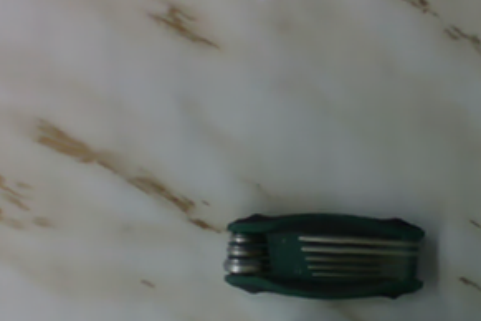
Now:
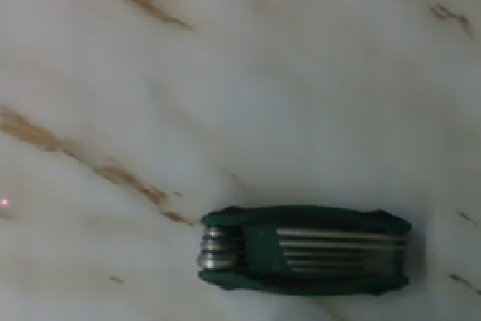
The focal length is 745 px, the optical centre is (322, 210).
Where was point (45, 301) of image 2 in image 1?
[80, 304]
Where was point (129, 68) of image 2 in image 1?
[160, 84]
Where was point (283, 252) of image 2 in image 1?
[304, 257]
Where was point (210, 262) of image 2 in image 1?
[236, 267]
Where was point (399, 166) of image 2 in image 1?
[413, 176]
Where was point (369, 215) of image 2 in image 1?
[386, 223]
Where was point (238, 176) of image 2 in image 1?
[262, 186]
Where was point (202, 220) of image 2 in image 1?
[228, 228]
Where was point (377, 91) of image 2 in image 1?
[393, 106]
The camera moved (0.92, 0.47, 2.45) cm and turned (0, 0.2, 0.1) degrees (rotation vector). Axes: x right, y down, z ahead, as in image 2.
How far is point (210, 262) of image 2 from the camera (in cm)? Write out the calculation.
Match in image 1: (236, 267)
Lens distortion: small
Without the rotation = (236, 267) rotated by (0, -0.2, -0.1) degrees = (233, 267)
Disparity in x = 233 - 210 = 23 px
Pixels from centre = 233 - 322 = -89 px
Depth = (focal length · move right - pixels from centre · move ahead) / disparity = (745 · 0.92 - (-89) · 2.45) / 23 = (685.4 - (-218.05)) / 23 = 903.45 / 23 = 39.3 cm
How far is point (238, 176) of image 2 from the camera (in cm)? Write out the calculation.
Match in image 1: (262, 186)
Lens distortion: small
Without the rotation = (262, 186) rotated by (0, -0.2, -0.1) degrees = (259, 186)
Disparity in x = 259 - 238 = 21 px
Pixels from centre = 259 - 322 = -63 px
Depth = (focal length · move right - pixels from centre · move ahead) / disparity = (745 · 0.92 - (-63) · 2.45) / 21 = (685.4 - (-154.35)) / 21 = 839.75 / 21 = 40.0 cm
